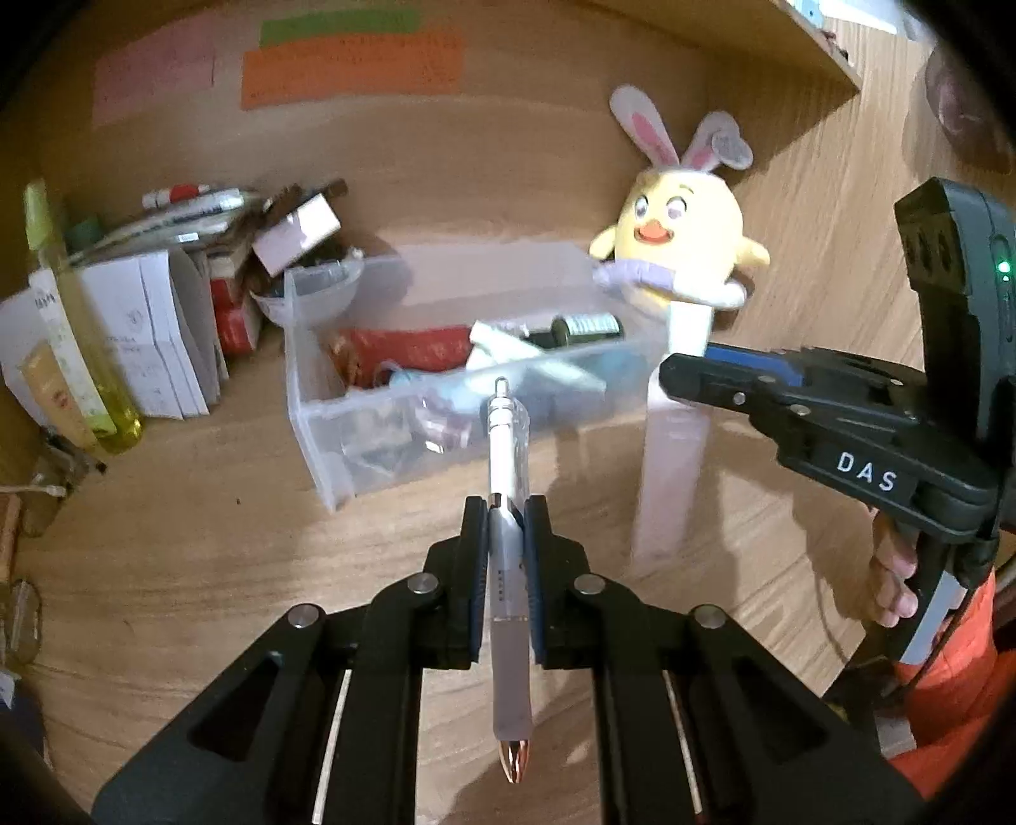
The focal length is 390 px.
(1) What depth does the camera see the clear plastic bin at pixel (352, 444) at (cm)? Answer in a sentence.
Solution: The range from the camera to the clear plastic bin at pixel (352, 444) is 17.8cm.
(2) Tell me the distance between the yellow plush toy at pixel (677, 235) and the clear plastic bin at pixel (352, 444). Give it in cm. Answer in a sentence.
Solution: The 3D distance between the yellow plush toy at pixel (677, 235) and the clear plastic bin at pixel (352, 444) comes to 34.8cm.
